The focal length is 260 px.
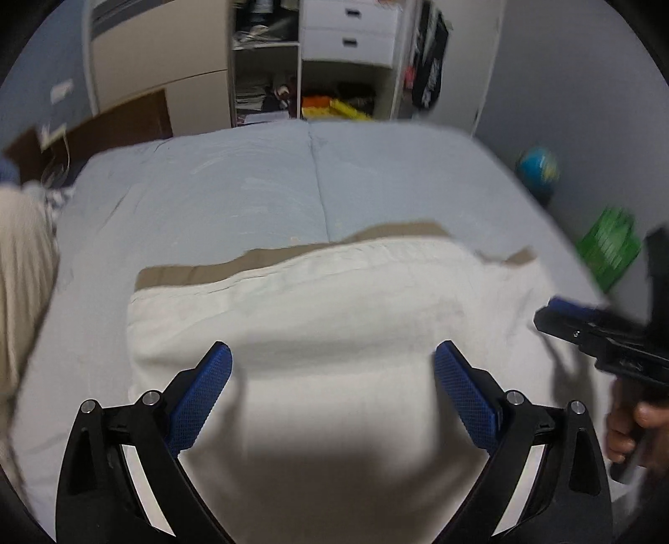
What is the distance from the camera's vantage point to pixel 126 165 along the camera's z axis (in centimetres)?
59.1

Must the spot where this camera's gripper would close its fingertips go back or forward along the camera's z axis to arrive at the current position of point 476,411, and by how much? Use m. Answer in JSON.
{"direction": "back", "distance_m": 0.060}

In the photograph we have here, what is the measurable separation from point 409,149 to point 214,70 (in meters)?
1.078

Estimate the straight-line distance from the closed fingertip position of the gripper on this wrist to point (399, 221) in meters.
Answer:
0.355

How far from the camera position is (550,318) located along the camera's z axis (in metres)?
0.125

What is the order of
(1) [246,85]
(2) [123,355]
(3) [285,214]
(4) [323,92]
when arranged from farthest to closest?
(4) [323,92] → (1) [246,85] → (3) [285,214] → (2) [123,355]

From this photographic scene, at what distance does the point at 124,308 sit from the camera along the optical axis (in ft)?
0.975

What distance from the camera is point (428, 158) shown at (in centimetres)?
62.2

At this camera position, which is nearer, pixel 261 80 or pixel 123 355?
pixel 123 355

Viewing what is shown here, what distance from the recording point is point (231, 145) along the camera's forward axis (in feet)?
2.060

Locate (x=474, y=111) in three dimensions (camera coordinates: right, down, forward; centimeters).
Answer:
(122.6, -141.3, 165.5)

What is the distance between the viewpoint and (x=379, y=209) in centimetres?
45.9

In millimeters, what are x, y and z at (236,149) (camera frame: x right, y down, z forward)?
(-266, -345, 613)

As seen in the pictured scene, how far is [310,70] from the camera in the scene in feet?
4.215

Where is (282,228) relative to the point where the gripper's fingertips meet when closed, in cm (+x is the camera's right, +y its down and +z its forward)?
(-8.3, -11.0, 28.2)

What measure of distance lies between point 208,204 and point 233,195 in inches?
2.08

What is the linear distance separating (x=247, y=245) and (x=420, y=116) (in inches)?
70.25

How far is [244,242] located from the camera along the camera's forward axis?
39.0 cm

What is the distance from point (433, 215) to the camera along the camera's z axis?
0.461 meters

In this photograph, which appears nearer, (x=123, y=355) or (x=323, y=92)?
(x=123, y=355)

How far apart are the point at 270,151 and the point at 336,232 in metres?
0.358

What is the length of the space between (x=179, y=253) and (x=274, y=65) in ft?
4.964

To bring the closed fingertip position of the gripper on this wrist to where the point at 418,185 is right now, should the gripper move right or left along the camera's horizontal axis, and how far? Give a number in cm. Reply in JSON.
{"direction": "right", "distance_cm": 18.9}

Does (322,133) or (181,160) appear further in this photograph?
(322,133)

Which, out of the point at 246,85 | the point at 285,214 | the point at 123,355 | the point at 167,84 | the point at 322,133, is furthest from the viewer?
the point at 246,85

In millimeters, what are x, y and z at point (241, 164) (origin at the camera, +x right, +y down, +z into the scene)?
(-221, -265, 553)

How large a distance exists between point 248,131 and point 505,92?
6.678 ft
